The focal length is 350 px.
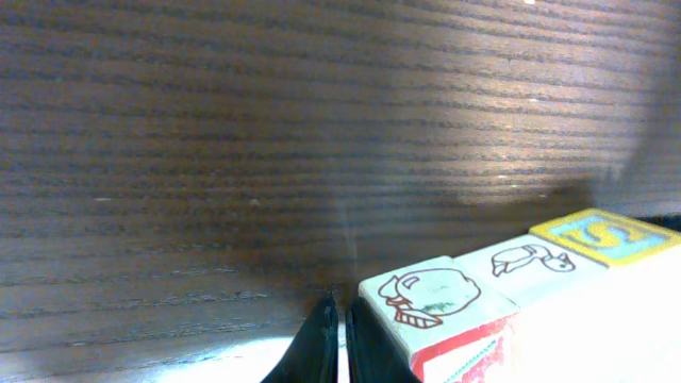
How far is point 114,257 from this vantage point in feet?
0.247

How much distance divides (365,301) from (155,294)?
5.0 cm

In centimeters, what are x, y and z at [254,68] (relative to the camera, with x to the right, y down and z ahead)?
(-1.9, -2.7, 7.5)

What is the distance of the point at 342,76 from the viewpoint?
0.082 meters

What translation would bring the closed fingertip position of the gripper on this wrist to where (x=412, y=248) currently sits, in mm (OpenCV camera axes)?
(21, -17, 6)

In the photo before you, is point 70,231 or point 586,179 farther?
point 586,179

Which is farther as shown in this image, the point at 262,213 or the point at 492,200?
the point at 492,200

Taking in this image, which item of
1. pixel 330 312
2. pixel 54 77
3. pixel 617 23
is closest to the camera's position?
pixel 54 77

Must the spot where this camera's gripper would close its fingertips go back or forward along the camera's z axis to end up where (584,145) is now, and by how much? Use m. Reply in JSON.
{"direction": "forward", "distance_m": 0.019}

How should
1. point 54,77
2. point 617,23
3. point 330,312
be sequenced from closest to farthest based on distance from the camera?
1. point 54,77
2. point 330,312
3. point 617,23

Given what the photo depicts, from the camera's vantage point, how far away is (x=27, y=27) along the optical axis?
6.1cm

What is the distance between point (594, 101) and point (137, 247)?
138 millimetres

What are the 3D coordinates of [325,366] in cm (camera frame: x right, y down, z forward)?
(-0.3, 3.3, 6.5)

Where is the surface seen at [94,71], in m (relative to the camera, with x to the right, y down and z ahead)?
(-0.048, -0.023, 0.066)

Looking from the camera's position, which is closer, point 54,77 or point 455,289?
point 54,77

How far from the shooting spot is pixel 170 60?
6.9 centimetres

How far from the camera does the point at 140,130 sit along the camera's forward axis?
0.071m

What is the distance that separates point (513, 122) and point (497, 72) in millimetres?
16

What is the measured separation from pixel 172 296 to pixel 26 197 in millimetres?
35

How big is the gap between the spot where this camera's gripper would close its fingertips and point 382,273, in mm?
17

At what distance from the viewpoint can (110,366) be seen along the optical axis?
0.265ft

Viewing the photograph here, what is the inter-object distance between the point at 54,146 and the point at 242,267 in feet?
0.150

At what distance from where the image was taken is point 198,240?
80 mm

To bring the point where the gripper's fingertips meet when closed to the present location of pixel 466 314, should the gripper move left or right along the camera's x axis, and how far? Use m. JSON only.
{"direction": "right", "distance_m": 0.030}

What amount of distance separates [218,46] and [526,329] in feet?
0.314

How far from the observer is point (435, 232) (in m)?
0.102

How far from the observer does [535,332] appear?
0.279 ft
